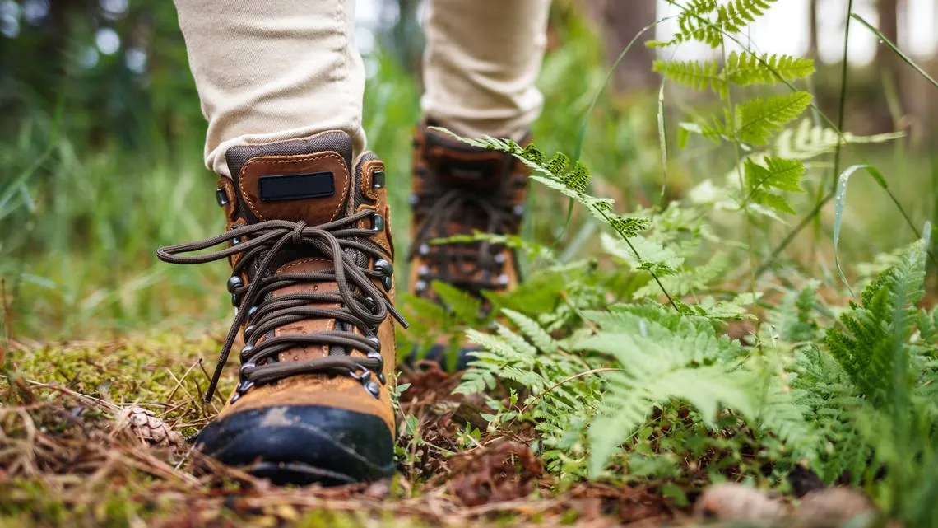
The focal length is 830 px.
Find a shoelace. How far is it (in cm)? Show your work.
Location: (301, 303)
Edges: (156, 254), (404, 326)
Size in the image = √((404 − 156)² + (326 − 254)²) = 258 px
Actual size ≈ 15.4 cm
Distance from the camera = focal length × actual size / size in the image = 830 × 15.4 / 258 = 49.5 cm
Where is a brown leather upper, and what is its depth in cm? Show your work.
Location: (312, 214)
Edges: (297, 141), (328, 406)
Size in the image = √((328 − 297)² + (406 − 141)²) = 267 px
Actual size ≈ 15.8 cm
Distance from the camera = focal length × actual size / size in the image = 830 × 15.8 / 267 = 49.1 cm
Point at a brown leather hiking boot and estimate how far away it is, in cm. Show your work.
Location: (307, 312)
Edges: (301, 140), (309, 481)
Size in the image = √((309 − 301)² + (481 − 140)²) = 341 px
Actual size ≈ 20.0 cm
Distance from the camera = focal length × actual size / size in the image = 830 × 20.0 / 341 = 48.7 cm
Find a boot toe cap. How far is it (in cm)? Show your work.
Location: (303, 445)
Edges: (198, 436), (393, 450)
Size in the image = √((393 − 198)² + (450 − 436)²) = 196 px
Actual size ≈ 9.8 cm
Distance from the camera = focal length × actual size / size in the image = 830 × 9.8 / 196 = 41.5 cm
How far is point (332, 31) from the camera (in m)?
0.507
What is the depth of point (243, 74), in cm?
49.1
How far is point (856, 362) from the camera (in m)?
0.447
